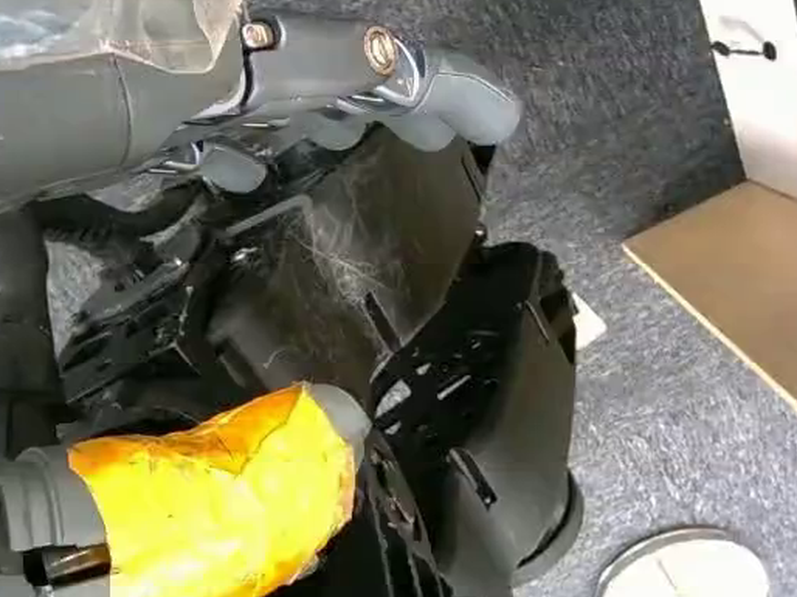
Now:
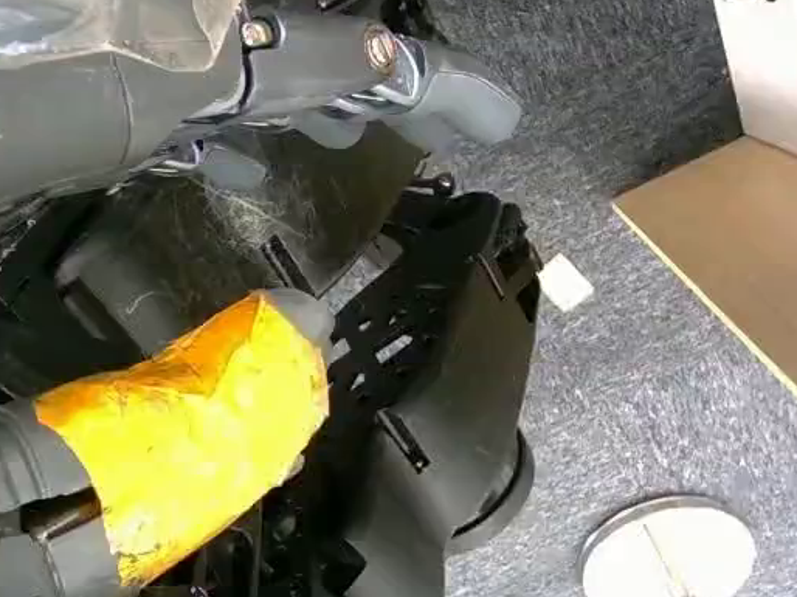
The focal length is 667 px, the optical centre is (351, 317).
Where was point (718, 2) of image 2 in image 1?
[720, 59]
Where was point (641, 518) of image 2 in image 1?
[654, 552]
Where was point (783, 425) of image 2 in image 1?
[791, 457]
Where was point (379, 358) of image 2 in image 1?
[439, 398]
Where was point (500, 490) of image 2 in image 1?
[555, 523]
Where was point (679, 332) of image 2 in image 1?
[689, 367]
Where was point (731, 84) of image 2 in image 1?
[733, 133]
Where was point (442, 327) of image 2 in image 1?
[502, 372]
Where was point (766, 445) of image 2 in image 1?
[775, 477]
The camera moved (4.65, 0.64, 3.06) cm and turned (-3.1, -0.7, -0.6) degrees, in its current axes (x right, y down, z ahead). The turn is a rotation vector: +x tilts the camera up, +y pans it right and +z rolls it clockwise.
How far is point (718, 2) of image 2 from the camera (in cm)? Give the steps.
Match in image 1: (720, 59)
Lens distortion: small
Without the rotation = (720, 59) rotated by (3.1, 0.7, 0.6) degrees = (742, 19)
Parallax in x = 742 - 718 = 24 px
Pixels from centre = 742 - 351 = 391 px
Depth = (focal length * move right - pixels from centre * move ahead) / parallax = (667 * 4.65 - 391 * 3.06) / 24 = (3101.55 - 1196.46) / 24 = 1905.09 / 24 = 79.4 cm
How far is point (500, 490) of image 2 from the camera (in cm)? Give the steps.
Match in image 1: (555, 523)
Lens distortion: small
Without the rotation = (555, 523) rotated by (3.1, 0.7, 0.6) degrees = (559, 487)
Parallax in x = 559 - 500 = 59 px
Pixels from centre = 559 - 351 = 208 px
Depth = (focal length * move right - pixels from centre * move ahead) / parallax = (667 * 4.65 - 208 * 3.06) / 59 = (3101.55 - 636.48) / 59 = 2465.07 / 59 = 41.8 cm
